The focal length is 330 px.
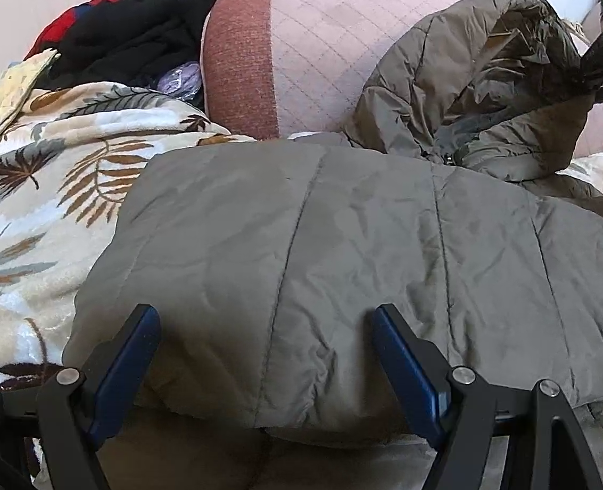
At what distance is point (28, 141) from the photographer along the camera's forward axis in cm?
32.3

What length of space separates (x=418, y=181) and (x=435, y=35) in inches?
6.68

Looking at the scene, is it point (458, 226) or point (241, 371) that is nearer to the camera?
point (241, 371)

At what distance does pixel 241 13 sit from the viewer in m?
0.352

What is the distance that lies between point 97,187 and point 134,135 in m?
0.092

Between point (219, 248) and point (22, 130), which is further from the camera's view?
point (22, 130)

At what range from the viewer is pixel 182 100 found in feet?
1.339

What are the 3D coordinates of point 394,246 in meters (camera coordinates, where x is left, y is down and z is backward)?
(-0.042, 0.001, -0.144)

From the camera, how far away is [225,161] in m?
0.193

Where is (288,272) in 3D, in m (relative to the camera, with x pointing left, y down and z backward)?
(0.005, 0.011, -0.131)

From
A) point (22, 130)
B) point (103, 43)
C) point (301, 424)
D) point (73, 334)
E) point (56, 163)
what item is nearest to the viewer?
point (301, 424)

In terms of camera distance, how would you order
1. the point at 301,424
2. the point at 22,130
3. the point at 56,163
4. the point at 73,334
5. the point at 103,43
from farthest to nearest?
the point at 103,43, the point at 22,130, the point at 56,163, the point at 73,334, the point at 301,424

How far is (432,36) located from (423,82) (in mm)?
45

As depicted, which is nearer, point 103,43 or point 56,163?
point 56,163

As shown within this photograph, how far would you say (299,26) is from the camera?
1.114 ft

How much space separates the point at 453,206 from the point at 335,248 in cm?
7.6

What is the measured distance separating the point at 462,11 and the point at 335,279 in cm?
27.7

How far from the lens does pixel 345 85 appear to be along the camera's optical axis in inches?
14.29

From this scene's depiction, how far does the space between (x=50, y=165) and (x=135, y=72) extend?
19.8 centimetres

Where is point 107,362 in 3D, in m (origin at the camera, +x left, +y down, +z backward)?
(0.052, 0.033, -0.074)

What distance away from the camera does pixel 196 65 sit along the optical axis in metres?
0.416

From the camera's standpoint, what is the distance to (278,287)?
12.7 cm

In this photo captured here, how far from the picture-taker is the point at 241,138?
1.250 ft
